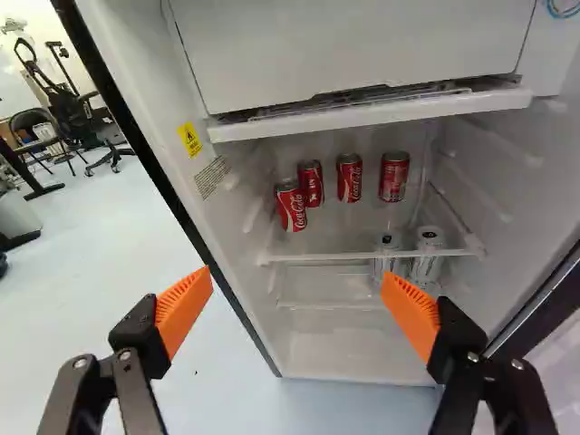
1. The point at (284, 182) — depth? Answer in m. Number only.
0.429
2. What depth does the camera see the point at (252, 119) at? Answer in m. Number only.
0.258
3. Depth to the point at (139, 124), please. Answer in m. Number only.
0.193
